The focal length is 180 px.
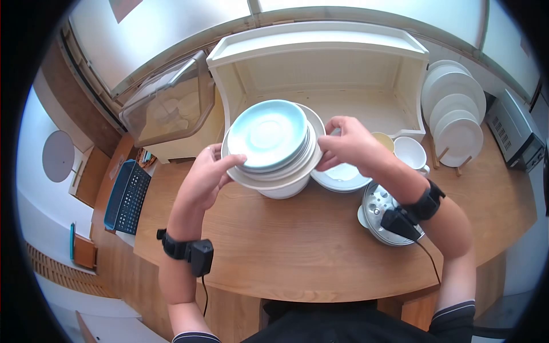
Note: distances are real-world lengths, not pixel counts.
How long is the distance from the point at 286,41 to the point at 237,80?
25.4 cm

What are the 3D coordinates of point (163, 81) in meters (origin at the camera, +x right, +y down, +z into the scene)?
(-0.313, -0.236, 0.311)

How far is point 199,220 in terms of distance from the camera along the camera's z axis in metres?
0.241

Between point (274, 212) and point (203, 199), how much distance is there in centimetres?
21.4

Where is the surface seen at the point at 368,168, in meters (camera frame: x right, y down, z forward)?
(0.102, -0.010, 0.210)

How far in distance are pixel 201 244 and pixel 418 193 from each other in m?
0.305

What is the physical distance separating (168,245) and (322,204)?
332 mm

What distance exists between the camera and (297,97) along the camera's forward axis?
0.600m

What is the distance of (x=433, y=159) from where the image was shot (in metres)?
0.406

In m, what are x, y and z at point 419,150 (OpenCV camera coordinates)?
(0.351, -0.070, 0.375)

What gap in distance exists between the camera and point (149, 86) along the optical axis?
1.058ft

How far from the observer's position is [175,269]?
8.08 inches

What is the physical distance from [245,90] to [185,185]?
1.590 ft

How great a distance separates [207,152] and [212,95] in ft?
0.853

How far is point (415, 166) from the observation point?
0.385 m

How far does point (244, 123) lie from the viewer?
0.299 m

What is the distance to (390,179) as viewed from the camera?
0.649ft

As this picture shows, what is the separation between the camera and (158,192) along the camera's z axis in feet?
1.586
